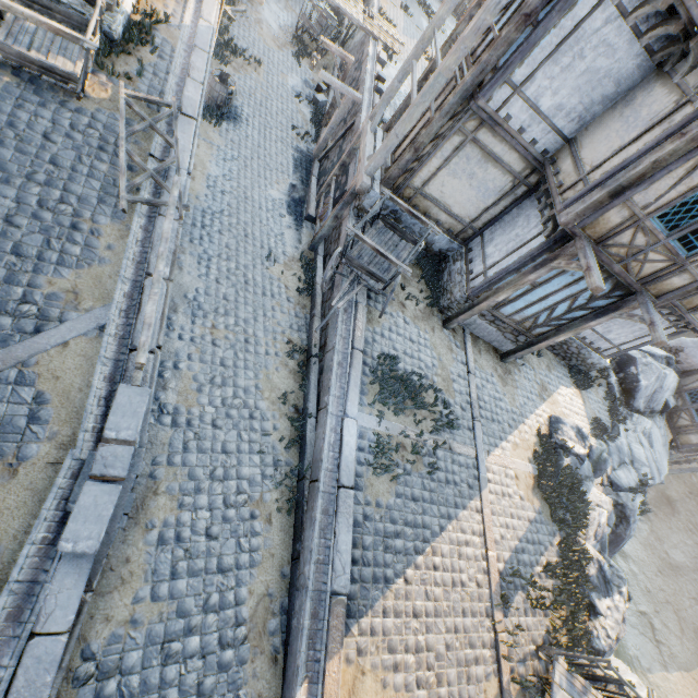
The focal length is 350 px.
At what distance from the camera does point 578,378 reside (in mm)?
13484

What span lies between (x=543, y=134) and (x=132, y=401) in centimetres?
1006

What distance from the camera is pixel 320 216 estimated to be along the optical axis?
12.0 metres

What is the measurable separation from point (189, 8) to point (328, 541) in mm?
14088

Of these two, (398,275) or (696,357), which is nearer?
(398,275)

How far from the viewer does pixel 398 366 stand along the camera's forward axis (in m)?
8.81

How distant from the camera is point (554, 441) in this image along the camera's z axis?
36.4 ft

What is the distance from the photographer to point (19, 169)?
5.79 m

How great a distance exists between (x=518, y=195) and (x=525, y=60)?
321cm

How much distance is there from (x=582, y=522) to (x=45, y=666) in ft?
38.6

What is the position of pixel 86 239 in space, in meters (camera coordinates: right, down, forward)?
(-4.47, -1.87, 5.94)

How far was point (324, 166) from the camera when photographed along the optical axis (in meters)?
14.6

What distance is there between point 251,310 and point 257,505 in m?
4.86

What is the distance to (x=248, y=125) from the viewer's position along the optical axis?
47.0ft

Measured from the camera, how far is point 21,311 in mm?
5055

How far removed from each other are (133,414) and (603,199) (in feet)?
30.0

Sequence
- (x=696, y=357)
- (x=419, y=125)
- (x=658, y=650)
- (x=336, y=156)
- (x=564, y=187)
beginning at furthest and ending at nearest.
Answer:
(x=658, y=650) > (x=696, y=357) > (x=336, y=156) > (x=419, y=125) > (x=564, y=187)

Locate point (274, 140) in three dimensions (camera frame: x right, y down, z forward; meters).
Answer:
(-3.19, -8.91, 14.88)

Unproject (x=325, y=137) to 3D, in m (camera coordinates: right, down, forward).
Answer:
(-0.98, -8.80, 14.55)

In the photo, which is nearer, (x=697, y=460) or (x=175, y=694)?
(x=175, y=694)

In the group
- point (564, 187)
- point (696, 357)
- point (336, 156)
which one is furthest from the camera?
point (696, 357)

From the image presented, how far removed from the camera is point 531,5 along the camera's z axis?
6445 mm
